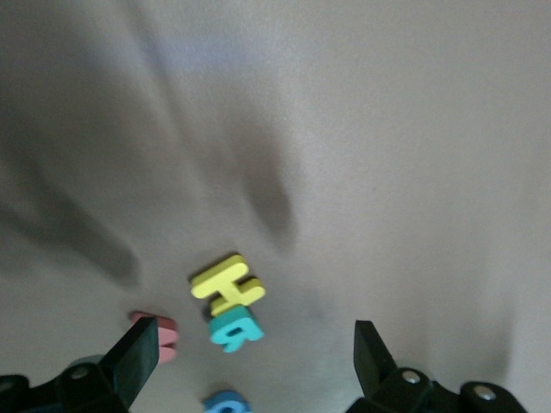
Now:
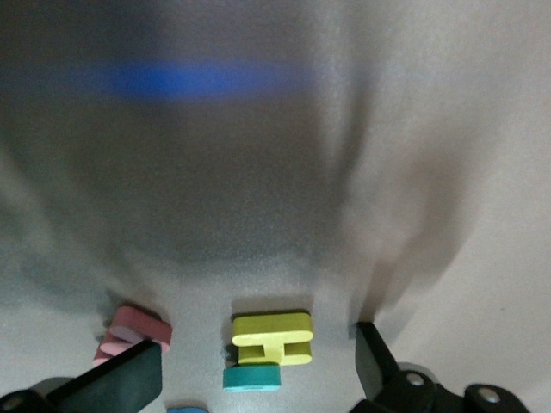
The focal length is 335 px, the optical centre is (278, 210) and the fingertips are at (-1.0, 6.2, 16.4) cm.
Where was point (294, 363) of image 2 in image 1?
[253, 299]
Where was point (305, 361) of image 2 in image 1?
[260, 294]
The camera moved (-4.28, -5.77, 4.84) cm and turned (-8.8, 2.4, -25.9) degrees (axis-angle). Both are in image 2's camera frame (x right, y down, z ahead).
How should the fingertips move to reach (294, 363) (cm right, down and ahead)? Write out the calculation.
Match in image 1: (253, 299)
Lens distortion: small
Corrected for the turn = (253, 299) rotated by (8.8, -2.4, 25.9) degrees = (216, 225)
Disparity in y = 225 - 363 = -138 px
Pixels from centre = 225 - 210 = 15 px
Depth = (focal length * move down - pixels from centre * move ahead) / disparity = (335 * (-5.77) - 15 * 4.84) / (-138) = (-1932.95 - 72.6) / (-138) = -2005.55 / (-138) = 14.5 cm
Right of the camera = (x - centre x) * depth / focal length = (294 - 278) * 14.5 / 335 = 0.7 cm
Down from the camera = (y - centre y) * depth / focal length = (363 - 210) * 14.5 / 335 = 6.6 cm
From the fingertips = (right, down, depth) - fingertips = (0.7, 6.6, 14.5) - (-1.0, 6.2, 16.4) = (1.7, 0.4, -1.9) cm
If I closed now, would that point be between the fingertips? yes
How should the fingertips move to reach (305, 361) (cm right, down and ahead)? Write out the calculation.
Match in image 1: (260, 294)
Lens distortion: small
Corrected for the turn = (260, 294) rotated by (8.8, -2.4, 25.9) degrees = (224, 224)
Disparity in y = 224 - 361 = -137 px
Pixels from centre = 224 - 210 = 14 px
Depth = (focal length * move down - pixels from centre * move ahead) / disparity = (335 * (-5.77) - 14 * 4.84) / (-137) = (-1932.95 - 67.76) / (-137) = -2000.71 / (-137) = 14.6 cm
Right of the camera = (x - centre x) * depth / focal length = (305 - 278) * 14.6 / 335 = 1.2 cm
Down from the camera = (y - centre y) * depth / focal length = (361 - 210) * 14.6 / 335 = 6.6 cm
From the fingertips = (right, down, depth) - fingertips = (1.2, 6.6, 14.6) - (-1.0, 6.2, 16.4) = (2.2, 0.4, -1.8) cm
If I closed now, would that point be between the fingertips? maybe
